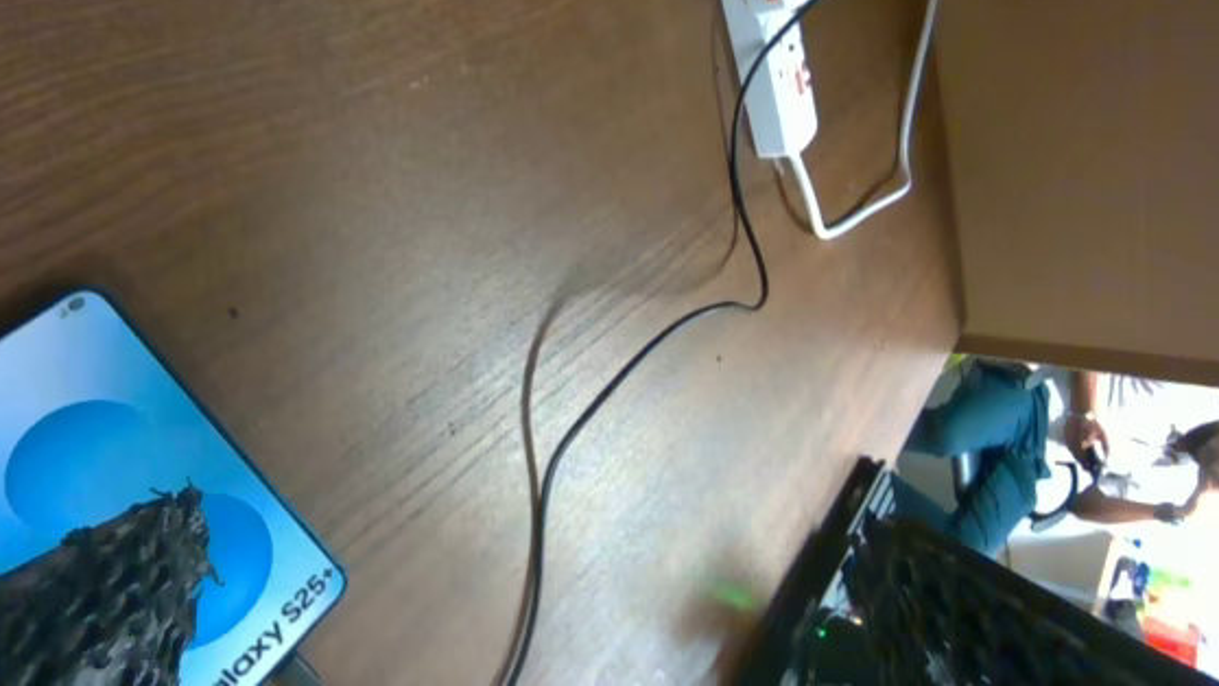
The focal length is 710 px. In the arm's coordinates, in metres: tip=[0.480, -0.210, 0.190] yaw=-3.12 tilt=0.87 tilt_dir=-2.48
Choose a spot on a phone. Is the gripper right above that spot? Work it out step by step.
Phone: pixel (57, 431)
Going straight down, the gripper lands at: (145, 397)
Gap right in the picture ≈ -0.024 m
Gap up in the picture ≈ -0.008 m
Picture right, in the arm's axes = (cos(yaw), sin(yaw)) = (cos(-3.12), sin(-3.12)) = (-1.000, -0.022)
Picture up, in the arm's axes = (-sin(yaw), cos(yaw)) = (0.022, -1.000)
Move = gap right × picture right + gap up × picture up = -0.024 × (-1.000, -0.022) + (-0.008) × (0.022, -1.000) = (0.024, 0.009) m
New position = tip + move = (0.480, -0.210) + (0.024, 0.009) = (0.504, -0.201) m
Length of the move = √(0.024² + 0.009²) = 0.026 m
Lined up (within 0.02 m)? 0.026 ≥ 0.02, so no
